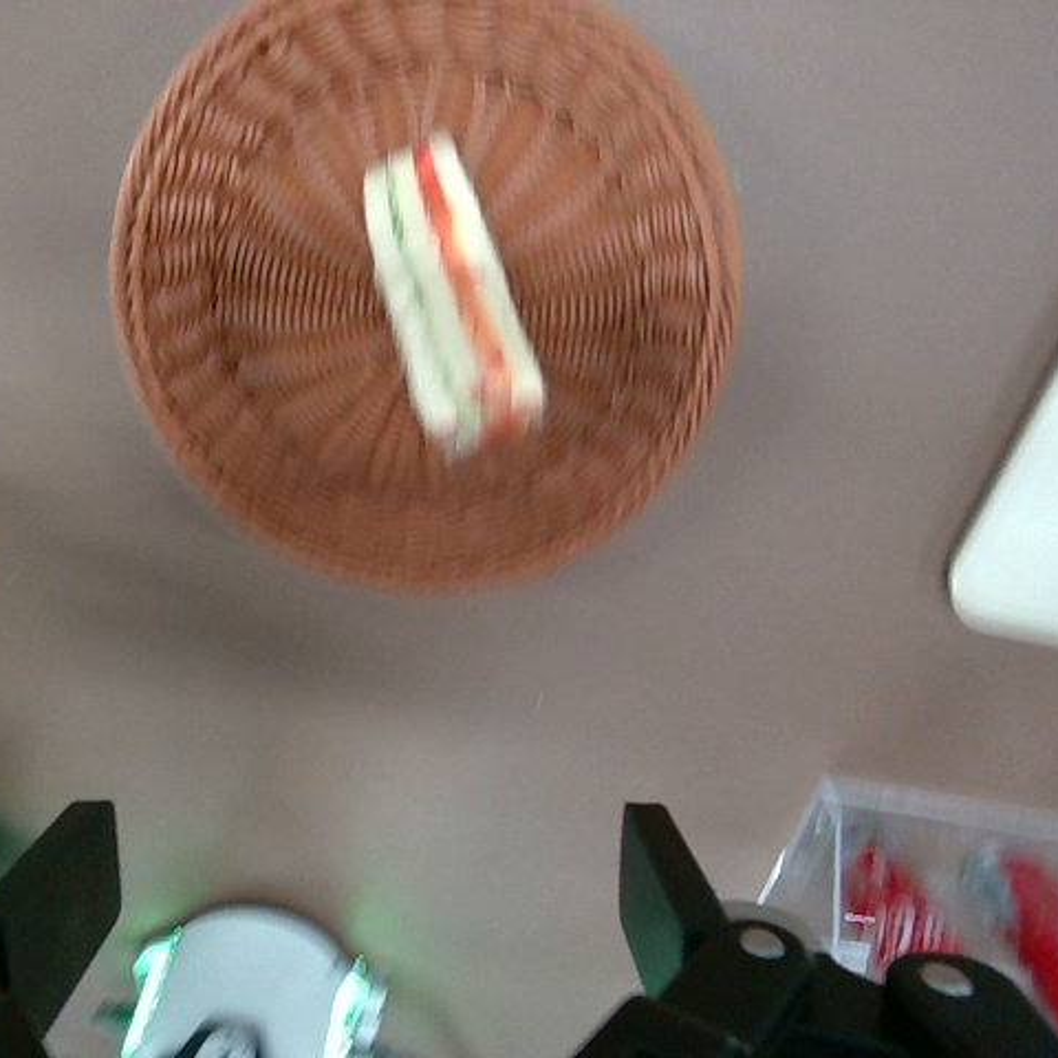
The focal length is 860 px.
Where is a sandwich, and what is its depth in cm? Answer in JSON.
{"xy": [452, 289], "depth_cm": 35.9}
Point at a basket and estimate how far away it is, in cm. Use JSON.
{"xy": [234, 353], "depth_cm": 46.0}
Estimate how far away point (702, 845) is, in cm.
61.3
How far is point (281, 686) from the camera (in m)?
0.570
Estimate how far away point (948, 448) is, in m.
0.470
